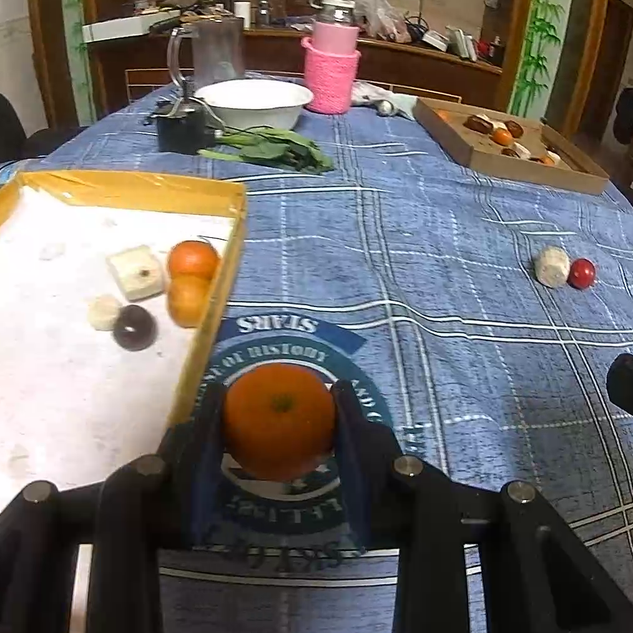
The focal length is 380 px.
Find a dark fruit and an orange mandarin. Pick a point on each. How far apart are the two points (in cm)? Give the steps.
Dark fruit: pixel (135, 328), depth ≈ 21.2 cm
Orange mandarin: pixel (279, 421), depth ≈ 9.8 cm
Difference across the image ≈ 8.5 cm
Depth difference = 21.2 − 9.8 = 11.4 cm
Distance = √(difference across the image² + depth difference²) = √(8.5² + 11.4²) = 14.2 cm
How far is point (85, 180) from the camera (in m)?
0.303
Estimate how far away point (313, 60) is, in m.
0.486
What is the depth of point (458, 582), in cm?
4.5
